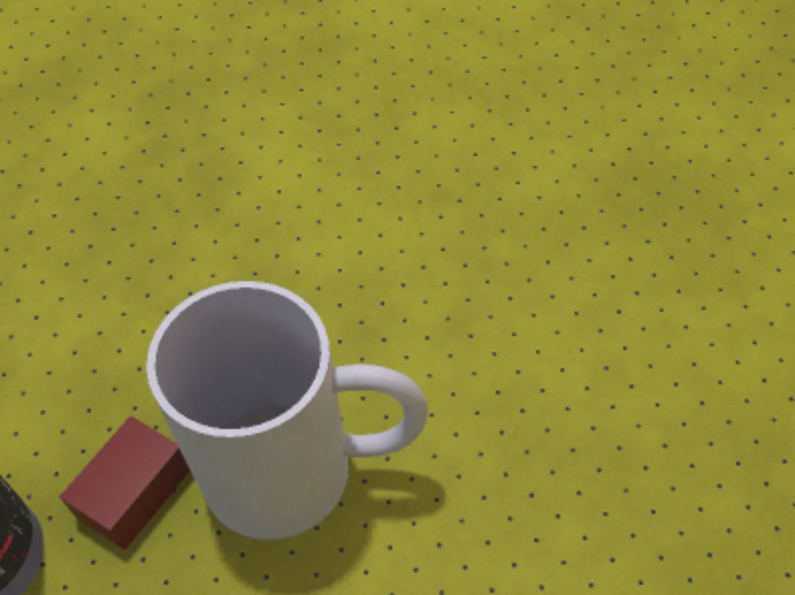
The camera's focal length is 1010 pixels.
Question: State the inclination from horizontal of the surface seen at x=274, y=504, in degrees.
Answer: 90°

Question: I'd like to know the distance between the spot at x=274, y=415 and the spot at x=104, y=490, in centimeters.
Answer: 8.4 cm

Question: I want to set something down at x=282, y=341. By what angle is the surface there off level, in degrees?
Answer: 90°

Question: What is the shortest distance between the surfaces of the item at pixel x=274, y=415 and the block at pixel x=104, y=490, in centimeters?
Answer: 0.4 cm

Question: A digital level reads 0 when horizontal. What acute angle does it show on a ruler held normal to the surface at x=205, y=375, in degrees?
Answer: 0°

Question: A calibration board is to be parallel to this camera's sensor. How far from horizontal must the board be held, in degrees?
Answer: 34°

